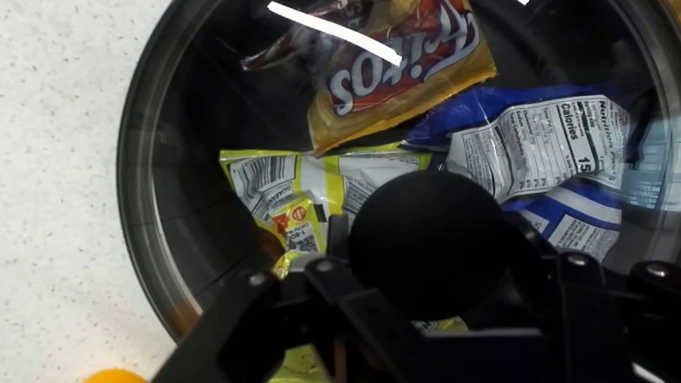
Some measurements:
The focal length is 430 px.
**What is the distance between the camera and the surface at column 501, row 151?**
0.224 m.

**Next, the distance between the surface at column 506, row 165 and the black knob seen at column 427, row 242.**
0.097 m.

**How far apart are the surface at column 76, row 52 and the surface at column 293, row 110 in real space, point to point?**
0.136 m.

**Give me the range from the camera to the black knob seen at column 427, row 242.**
0.149 m.

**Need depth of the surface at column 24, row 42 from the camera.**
0.261 m.

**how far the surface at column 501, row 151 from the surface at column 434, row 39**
0.073 m.

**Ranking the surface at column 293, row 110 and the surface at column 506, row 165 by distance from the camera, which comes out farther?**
The surface at column 293, row 110.

